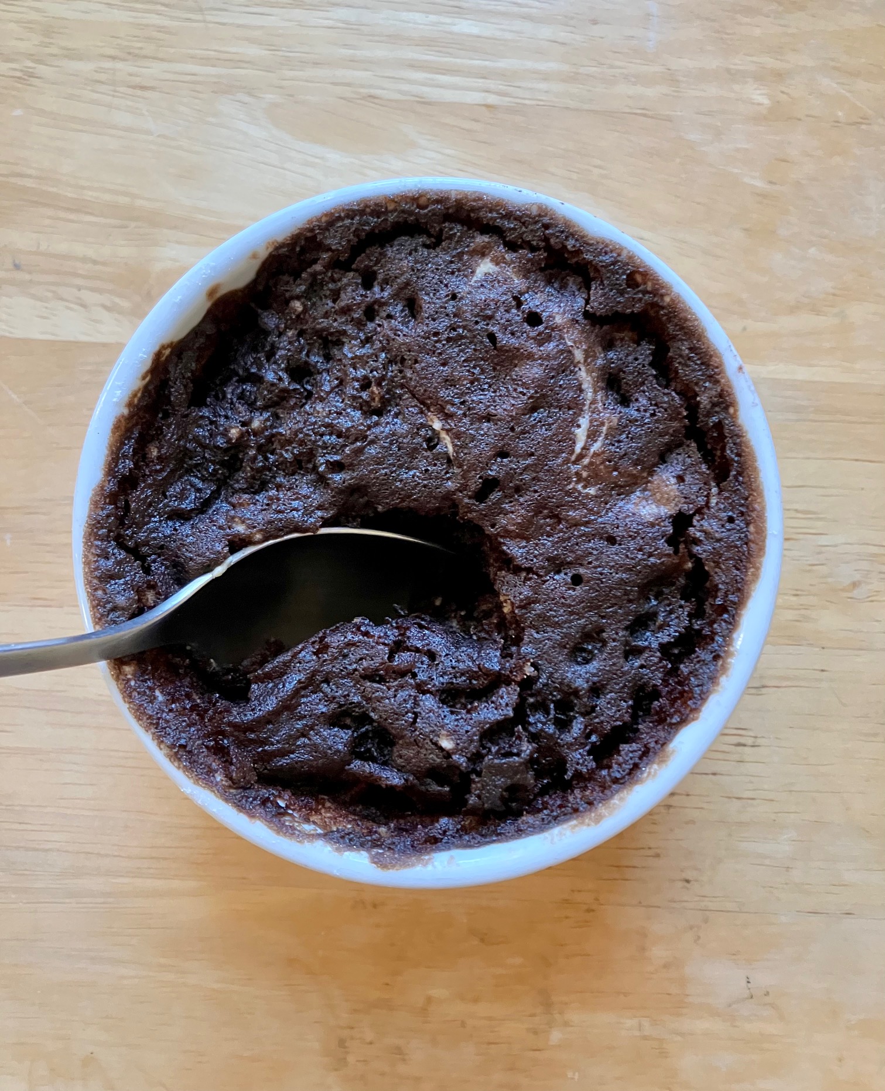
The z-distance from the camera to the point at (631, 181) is 15.9 cm.
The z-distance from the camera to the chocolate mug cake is 13.5 cm.
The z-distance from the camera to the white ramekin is 13.3 cm.
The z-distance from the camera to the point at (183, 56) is 15.9 cm.
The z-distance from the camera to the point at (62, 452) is 15.8 cm.
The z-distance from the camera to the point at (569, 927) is 15.8 cm.
